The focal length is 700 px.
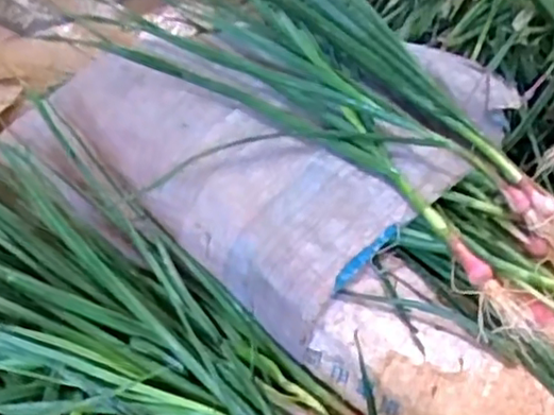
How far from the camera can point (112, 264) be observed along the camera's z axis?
22.33 inches

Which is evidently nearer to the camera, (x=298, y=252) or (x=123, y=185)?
(x=298, y=252)

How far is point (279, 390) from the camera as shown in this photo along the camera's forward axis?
1.700ft

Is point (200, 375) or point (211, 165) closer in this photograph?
point (200, 375)

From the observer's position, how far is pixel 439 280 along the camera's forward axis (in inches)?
21.86

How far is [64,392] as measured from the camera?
49.3 centimetres

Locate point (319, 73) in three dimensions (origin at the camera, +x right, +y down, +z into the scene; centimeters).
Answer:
(3.8, -12.0, 62.2)

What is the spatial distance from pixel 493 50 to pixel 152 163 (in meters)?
0.382

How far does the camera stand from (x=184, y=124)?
2.055 feet

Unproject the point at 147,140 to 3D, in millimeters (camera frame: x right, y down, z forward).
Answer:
(-118, -61, 648)

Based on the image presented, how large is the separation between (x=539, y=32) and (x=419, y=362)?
39.9 cm

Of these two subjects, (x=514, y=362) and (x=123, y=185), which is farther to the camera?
(x=123, y=185)

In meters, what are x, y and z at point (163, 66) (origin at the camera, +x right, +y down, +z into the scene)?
(-0.104, -0.130, 0.647)

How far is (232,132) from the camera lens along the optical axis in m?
0.610

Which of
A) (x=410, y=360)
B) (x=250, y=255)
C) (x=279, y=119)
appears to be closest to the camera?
(x=410, y=360)

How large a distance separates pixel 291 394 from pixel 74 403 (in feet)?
0.488

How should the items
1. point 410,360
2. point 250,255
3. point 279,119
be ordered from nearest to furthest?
point 410,360 → point 250,255 → point 279,119

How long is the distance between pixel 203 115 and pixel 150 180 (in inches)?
2.92

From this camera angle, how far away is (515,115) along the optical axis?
67.3 centimetres

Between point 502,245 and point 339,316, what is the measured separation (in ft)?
0.526

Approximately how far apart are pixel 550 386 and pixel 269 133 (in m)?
0.302

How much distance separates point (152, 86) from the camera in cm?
66.4

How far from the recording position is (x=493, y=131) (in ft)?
2.177
